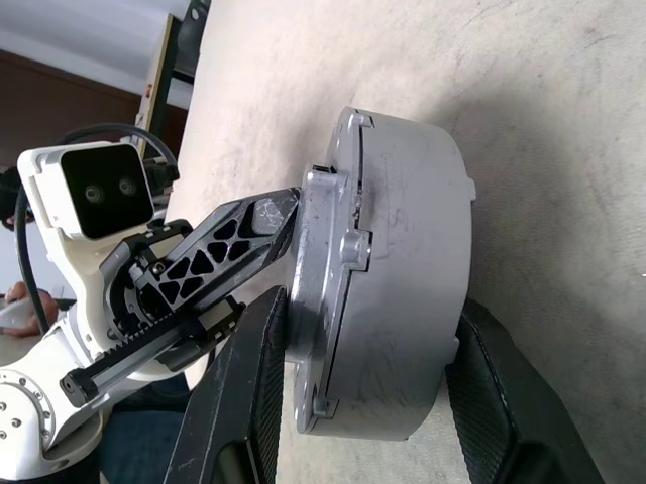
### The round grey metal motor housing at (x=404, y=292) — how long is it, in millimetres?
That's around 72 millimetres.

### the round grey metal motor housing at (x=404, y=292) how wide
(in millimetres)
Just about 34 millimetres.

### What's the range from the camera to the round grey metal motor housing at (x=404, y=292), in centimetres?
Around 7.4 centimetres.

